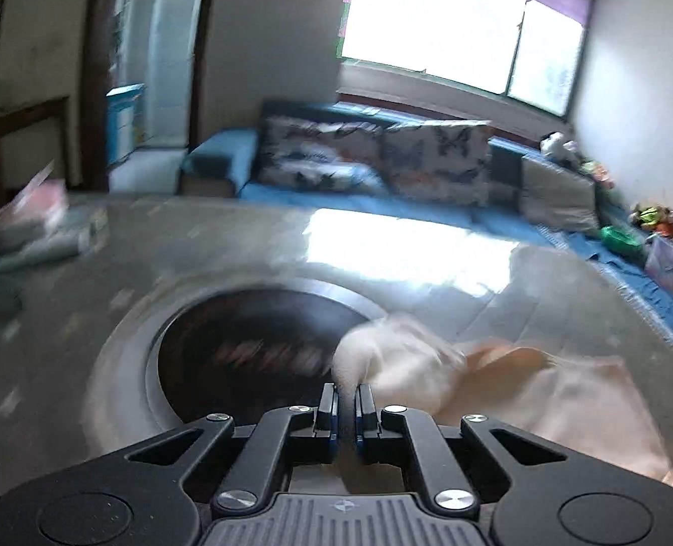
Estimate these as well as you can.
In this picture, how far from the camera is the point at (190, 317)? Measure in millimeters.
~311mm
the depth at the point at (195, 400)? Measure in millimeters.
~243mm
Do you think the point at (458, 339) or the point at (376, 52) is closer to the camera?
the point at (458, 339)
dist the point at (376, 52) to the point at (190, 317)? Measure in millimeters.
~2820mm
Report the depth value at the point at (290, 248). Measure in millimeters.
~424mm
